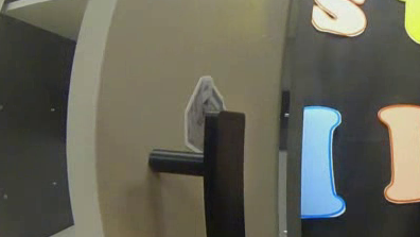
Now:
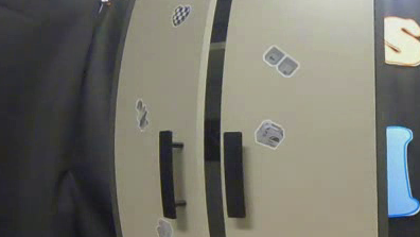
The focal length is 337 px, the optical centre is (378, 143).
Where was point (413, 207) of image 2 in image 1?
[336, 207]
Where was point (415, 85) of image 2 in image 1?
[348, 59]
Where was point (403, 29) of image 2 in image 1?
out of view
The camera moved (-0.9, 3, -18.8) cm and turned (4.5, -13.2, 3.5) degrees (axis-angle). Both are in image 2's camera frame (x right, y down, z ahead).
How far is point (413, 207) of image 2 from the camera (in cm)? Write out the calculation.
Same point in image 1: (336, 207)
Lens distortion: too large to triangulate
Depth ≈ 101.0 cm
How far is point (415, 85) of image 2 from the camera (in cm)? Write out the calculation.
Same point in image 1: (348, 59)
Lens distortion: too large to triangulate
Depth ≈ 116.1 cm
